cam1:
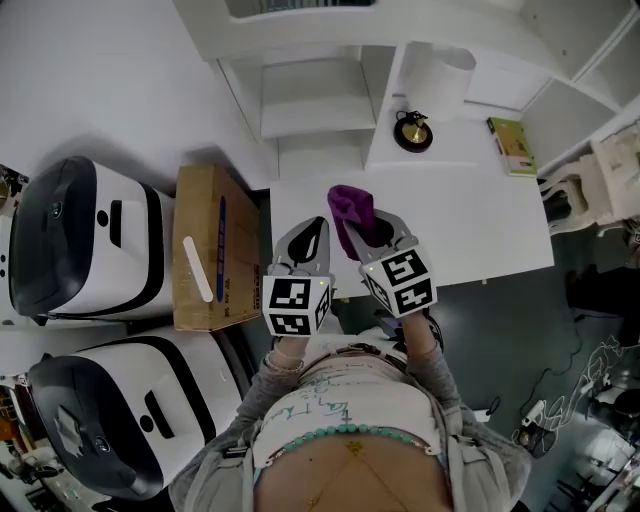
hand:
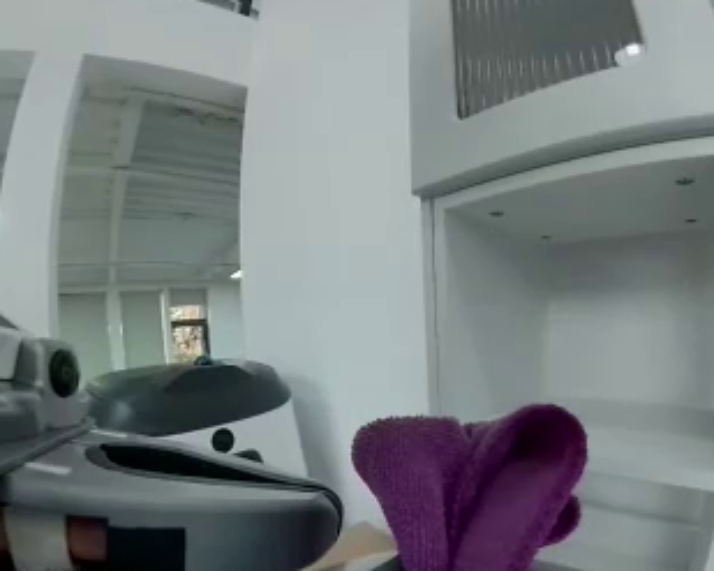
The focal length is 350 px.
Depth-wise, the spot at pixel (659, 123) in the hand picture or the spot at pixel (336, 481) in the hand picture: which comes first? The spot at pixel (659, 123) in the hand picture
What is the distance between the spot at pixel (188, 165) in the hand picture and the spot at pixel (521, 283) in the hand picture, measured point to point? About 117.0 inches
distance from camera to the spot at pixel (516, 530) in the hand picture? About 2.4 inches
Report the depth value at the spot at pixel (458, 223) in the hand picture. About 14.5 inches
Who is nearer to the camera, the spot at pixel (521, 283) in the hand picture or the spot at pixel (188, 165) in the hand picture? The spot at pixel (521, 283) in the hand picture
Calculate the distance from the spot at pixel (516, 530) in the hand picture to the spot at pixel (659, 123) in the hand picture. About 10.7 inches
